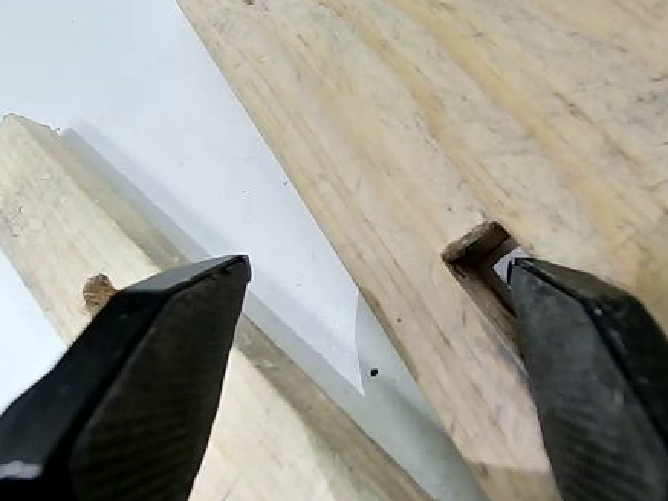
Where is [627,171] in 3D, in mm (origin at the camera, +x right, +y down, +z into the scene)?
(60, -16, 89)

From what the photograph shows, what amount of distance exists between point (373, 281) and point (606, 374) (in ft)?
0.178

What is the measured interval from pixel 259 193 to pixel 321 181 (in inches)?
1.72

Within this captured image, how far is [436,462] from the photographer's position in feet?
0.369

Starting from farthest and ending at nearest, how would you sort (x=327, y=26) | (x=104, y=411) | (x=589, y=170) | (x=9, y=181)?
(x=9, y=181), (x=327, y=26), (x=589, y=170), (x=104, y=411)

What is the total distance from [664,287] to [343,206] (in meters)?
0.070

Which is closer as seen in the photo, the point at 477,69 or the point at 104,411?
the point at 104,411

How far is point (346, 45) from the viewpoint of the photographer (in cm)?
12.4

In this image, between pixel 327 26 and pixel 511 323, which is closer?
pixel 511 323

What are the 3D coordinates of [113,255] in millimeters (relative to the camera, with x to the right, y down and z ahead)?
(-63, 2, 144)

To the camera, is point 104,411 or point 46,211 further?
point 46,211

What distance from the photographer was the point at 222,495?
0.109 metres

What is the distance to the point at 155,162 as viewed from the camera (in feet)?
0.582

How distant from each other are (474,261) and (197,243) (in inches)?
3.76

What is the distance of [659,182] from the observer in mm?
85

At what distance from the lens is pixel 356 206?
11.1 centimetres

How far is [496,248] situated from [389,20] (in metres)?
0.068

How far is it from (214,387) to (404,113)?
0.244 feet

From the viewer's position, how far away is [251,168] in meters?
0.159

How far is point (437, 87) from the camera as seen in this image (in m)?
0.111

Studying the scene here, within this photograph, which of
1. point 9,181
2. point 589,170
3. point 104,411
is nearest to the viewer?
point 104,411

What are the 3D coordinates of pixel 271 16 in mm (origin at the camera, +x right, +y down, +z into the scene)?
(-18, -68, 137)

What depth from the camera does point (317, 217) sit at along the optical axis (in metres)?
0.114
